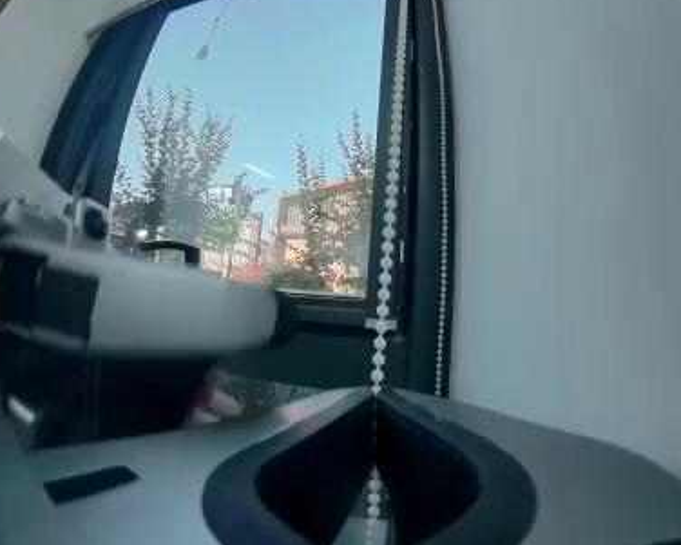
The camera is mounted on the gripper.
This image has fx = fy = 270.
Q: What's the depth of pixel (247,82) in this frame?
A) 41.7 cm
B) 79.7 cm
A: A) 41.7 cm
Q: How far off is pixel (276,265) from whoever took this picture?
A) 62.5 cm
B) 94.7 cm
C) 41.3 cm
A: C) 41.3 cm
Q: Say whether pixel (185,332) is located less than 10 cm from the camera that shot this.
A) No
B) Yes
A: B) Yes
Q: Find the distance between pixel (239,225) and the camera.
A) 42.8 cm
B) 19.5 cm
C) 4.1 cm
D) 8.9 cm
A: A) 42.8 cm
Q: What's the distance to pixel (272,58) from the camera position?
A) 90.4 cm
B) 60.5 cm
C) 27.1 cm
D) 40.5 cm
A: D) 40.5 cm
